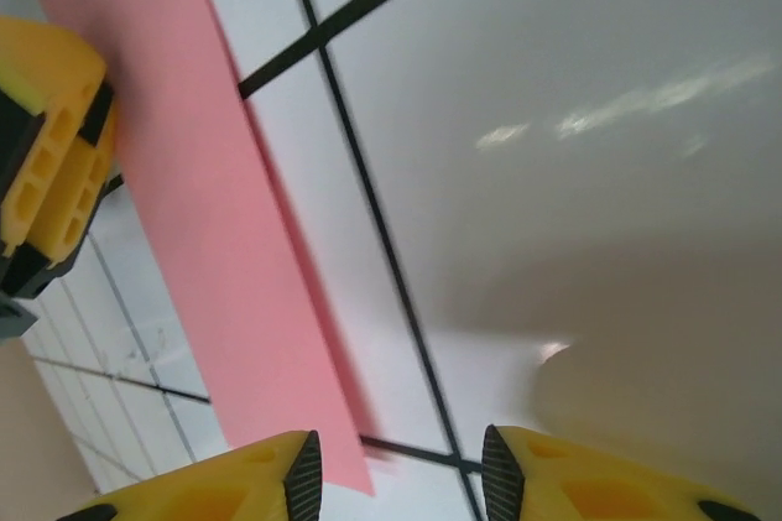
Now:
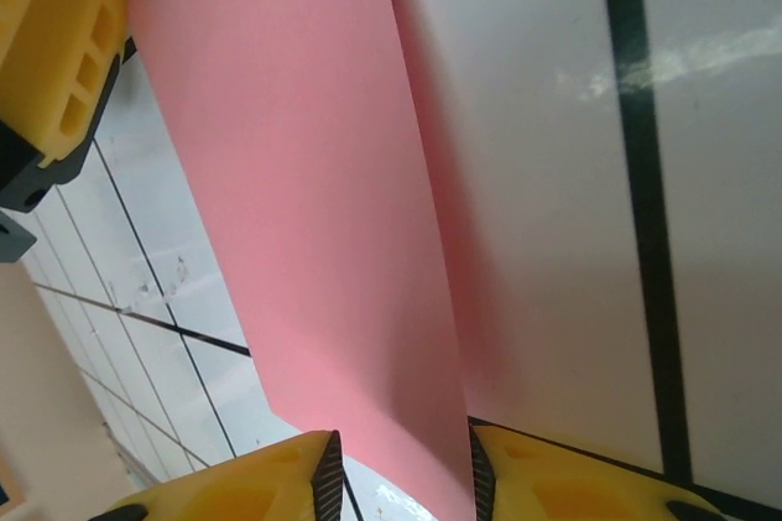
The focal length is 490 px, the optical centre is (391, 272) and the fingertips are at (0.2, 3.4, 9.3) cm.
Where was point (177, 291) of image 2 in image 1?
[159, 357]
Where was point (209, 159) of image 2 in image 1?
[174, 258]
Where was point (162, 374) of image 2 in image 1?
[150, 431]
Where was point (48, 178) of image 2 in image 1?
[52, 274]
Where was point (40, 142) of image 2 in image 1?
[49, 253]
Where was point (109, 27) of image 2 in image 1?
[100, 168]
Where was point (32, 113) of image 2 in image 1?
[47, 233]
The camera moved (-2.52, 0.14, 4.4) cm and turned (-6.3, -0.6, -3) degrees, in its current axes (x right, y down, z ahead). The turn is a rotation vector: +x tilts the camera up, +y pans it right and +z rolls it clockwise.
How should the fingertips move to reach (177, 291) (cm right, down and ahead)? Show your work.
Match in image 1: (159, 357)
Lens distortion: small
Without the rotation = (159, 357) rotated by (6.3, 0.6, 3) degrees = (165, 290)
Parallax in x = 165 - 177 = -12 px
Pixels from centre = 165 - 391 = -226 px
Depth = (focal length × move right - pixels from centre × move ahead) / parallax = (490 × (-2.52) - (-226) × 4.4) / (-12) = (-1234.8 - (-994.4)) / (-12) = -240.4 / (-12) = 20.0 cm
Right of the camera = (x - centre x) × depth / focal length = (177 - 391) × 20.0 / 490 = -8.7 cm
Down from the camera = (y - centre y) × depth / focal length = (291 - 272) × 20.0 / 490 = 0.8 cm
From the fingertips = (right, down, depth) - fingertips = (-8.7, 0.8, 20.0) - (0.2, 3.4, 9.3) = (-8.9, -2.6, 10.7) cm
Between the fingers? no
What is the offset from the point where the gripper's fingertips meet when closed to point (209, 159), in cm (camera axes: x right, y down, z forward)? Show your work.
Match in image 1: (174, 258)
Lens distortion: small
Without the rotation = (174, 258) rotated by (6.3, 0.6, 3) degrees = (180, 193)
Parallax in y = 193 - 159 = 34 px
Pixels from centre = 193 - 272 = -79 px
Depth = (focal length × move down - pixels from centre × move ahead) / parallax = (490 × 0.14 - (-79) × 4.4) / 34 = (68.6 - (-347.6)) / 34 = 416.2 / 34 = 12.2 cm
Right of the camera = (x - centre x) × depth / focal length = (209 - 391) × 12.2 / 490 = -4.5 cm
Down from the camera = (y - centre y) × depth / focal length = (159 - 272) × 12.2 / 490 = -2.8 cm
From the fingertips = (right, down, depth) - fingertips = (-4.5, -2.8, 12.2) - (0.2, 3.4, 9.3) = (-4.7, -6.2, 2.9) cm
Between the fingers? no
